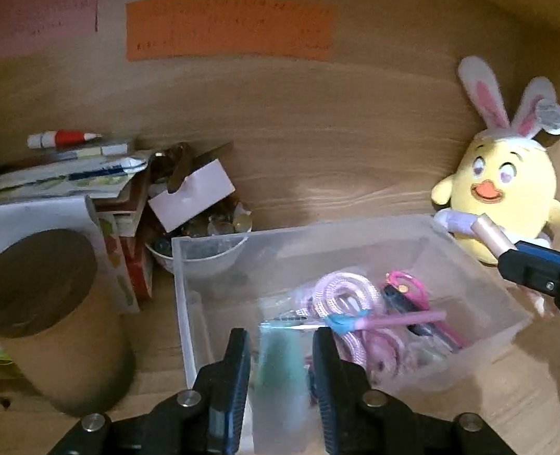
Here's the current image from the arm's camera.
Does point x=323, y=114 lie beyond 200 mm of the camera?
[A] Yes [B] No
A
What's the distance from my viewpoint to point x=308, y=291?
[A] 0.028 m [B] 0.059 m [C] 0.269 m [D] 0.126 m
C
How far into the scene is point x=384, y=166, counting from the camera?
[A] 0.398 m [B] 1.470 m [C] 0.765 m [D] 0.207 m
A
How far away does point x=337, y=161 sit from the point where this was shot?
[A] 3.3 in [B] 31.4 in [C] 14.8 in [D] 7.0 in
C
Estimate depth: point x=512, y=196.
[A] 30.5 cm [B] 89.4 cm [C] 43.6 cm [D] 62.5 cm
A
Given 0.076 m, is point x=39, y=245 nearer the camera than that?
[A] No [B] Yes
A
